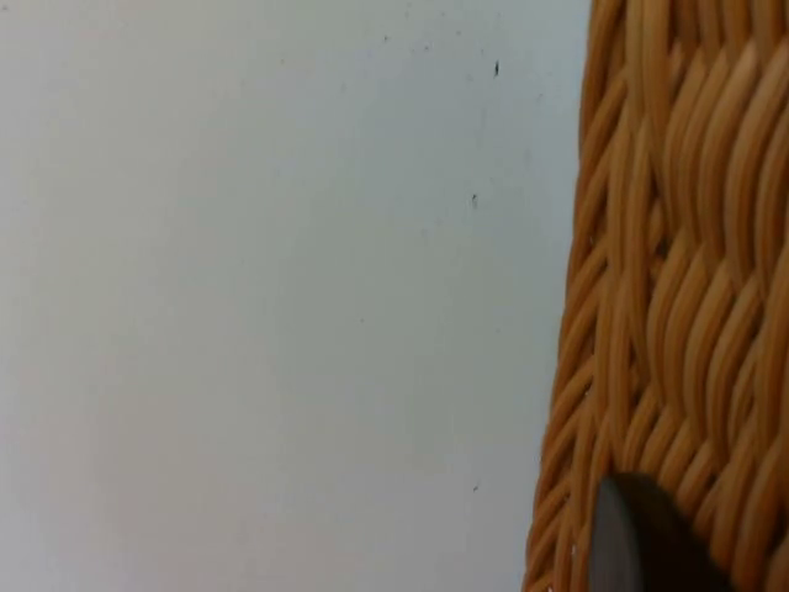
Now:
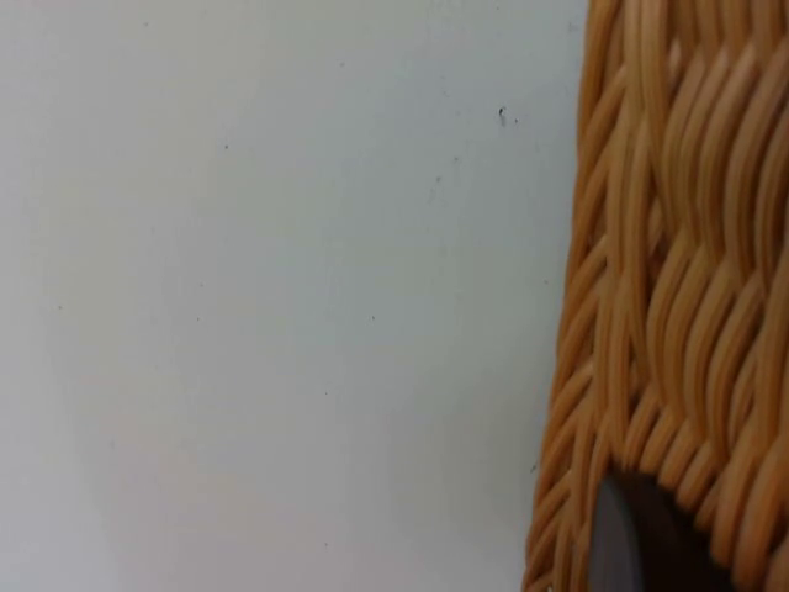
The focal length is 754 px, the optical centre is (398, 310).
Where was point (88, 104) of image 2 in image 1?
[209, 124]
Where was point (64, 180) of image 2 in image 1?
[181, 170]
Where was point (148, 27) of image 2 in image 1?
[259, 85]
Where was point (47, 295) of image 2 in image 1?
[148, 245]
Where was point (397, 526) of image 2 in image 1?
[369, 517]
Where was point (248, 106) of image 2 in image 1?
[314, 152]
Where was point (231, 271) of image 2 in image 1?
[279, 264]
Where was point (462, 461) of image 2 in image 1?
[431, 475]
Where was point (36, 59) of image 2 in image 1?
[183, 87]
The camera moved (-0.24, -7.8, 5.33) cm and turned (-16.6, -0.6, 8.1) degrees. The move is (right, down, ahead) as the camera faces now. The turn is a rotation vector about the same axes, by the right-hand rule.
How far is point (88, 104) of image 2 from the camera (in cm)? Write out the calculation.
In image 1: (209, 124)
Lens distortion: small
Corrected for the turn = (209, 124) rotated by (16.6, 0.6, -8.1) degrees = (152, -98)
Disparity in y = -98 − 104 = -202 px
Pixels from centre = -98 − 310 = -408 px
Depth = (focal length × move down − pixels from centre × move ahead) ÷ disparity = (754 × (-7.8) − (-408) × 5.33) ÷ (-202) = (-5881.2 − (-2174.64)) ÷ (-202) = -3706.56 ÷ (-202) = 18.3 cm
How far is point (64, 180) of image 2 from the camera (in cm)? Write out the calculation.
In image 1: (181, 170)
Lens distortion: small
Corrected for the turn = (181, 170) rotated by (16.6, 0.6, -8.1) degrees = (133, -38)
Disparity in y = -38 − 180 = -218 px
Pixels from centre = -38 − 310 = -348 px
Depth = (focal length × move down − pixels from centre × move ahead) ÷ disparity = (754 × (-7.8) − (-348) × 5.33) ÷ (-218) = (-5881.2 − (-1854.84)) ÷ (-218) = -4026.36 ÷ (-218) = 18.5 cm
